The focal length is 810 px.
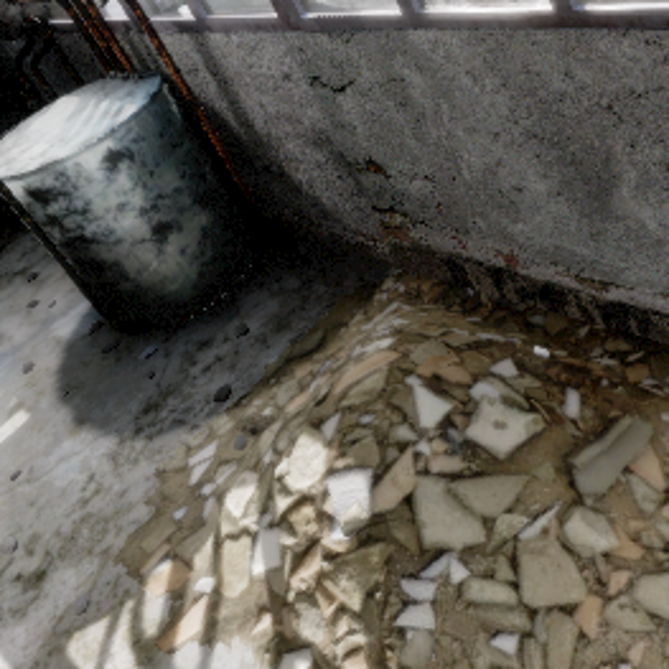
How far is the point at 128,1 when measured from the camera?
7578 millimetres

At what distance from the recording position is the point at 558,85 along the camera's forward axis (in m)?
4.79

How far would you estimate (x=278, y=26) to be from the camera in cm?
662

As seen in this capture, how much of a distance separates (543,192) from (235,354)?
12.4 ft

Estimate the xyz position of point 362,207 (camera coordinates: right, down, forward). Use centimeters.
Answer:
(30, -123, 771)

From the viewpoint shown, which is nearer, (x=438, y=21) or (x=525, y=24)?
(x=525, y=24)

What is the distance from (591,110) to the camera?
4.74 m

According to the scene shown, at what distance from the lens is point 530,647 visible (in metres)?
4.60

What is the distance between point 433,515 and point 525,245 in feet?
7.69

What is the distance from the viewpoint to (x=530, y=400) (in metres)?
5.44

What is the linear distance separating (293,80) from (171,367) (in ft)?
10.6

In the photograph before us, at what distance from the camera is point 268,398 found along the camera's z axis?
750 centimetres

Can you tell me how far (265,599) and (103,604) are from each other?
5.06 feet

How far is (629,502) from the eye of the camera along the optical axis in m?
4.93

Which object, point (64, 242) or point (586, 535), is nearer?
point (586, 535)

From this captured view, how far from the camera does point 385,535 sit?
5125 mm

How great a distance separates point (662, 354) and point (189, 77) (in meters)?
5.40

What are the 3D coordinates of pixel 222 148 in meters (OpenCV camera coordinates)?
(-1.10, -1.95, 8.51)

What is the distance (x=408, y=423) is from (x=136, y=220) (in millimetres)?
4223

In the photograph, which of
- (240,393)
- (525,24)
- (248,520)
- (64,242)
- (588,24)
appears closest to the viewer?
(588,24)

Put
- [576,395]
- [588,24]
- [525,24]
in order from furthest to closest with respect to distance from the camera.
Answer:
[576,395]
[525,24]
[588,24]

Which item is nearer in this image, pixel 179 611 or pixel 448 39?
pixel 448 39

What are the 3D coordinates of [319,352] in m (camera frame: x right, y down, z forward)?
(-0.09, 0.14, 7.66)
